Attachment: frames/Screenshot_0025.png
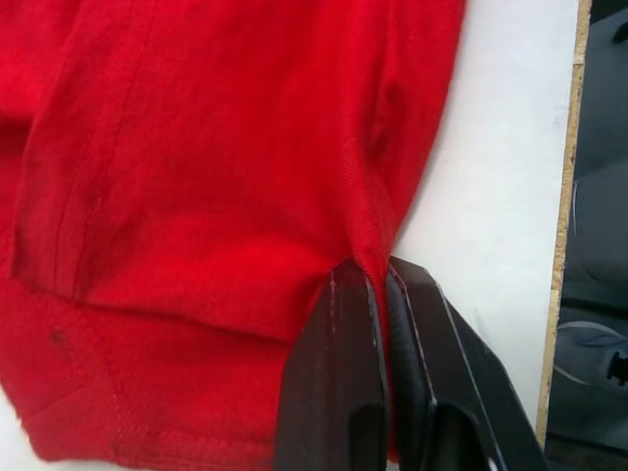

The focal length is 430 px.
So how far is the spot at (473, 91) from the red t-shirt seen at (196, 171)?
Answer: about 7.4cm
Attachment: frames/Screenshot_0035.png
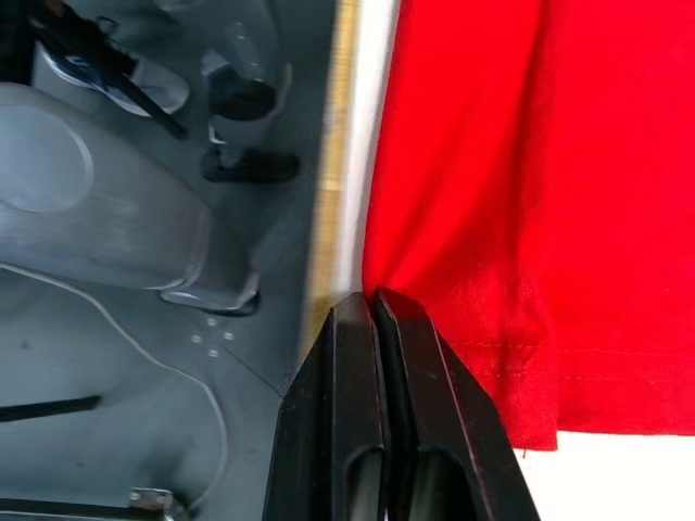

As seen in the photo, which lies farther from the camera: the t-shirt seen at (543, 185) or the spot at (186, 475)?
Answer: the spot at (186, 475)
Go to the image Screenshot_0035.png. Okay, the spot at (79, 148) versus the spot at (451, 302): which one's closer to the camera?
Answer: the spot at (451, 302)
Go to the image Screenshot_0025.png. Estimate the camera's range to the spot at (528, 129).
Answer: about 10.7cm
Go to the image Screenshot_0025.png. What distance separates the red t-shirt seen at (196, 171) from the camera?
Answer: about 9.9cm
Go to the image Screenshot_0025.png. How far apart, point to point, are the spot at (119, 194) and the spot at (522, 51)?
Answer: about 10.8cm
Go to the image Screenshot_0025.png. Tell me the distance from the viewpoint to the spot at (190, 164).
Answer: about 9.9cm
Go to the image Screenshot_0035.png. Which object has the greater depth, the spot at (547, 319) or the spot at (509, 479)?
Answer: the spot at (547, 319)
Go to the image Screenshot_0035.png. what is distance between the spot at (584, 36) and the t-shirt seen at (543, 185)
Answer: about 4.4cm
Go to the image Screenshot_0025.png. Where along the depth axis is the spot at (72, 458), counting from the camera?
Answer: about 9.5cm
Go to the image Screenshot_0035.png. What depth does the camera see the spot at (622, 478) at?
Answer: about 10.1cm
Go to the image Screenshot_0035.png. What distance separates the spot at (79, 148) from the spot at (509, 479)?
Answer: about 25.7cm
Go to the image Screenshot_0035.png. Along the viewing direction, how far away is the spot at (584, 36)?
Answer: about 11.1cm
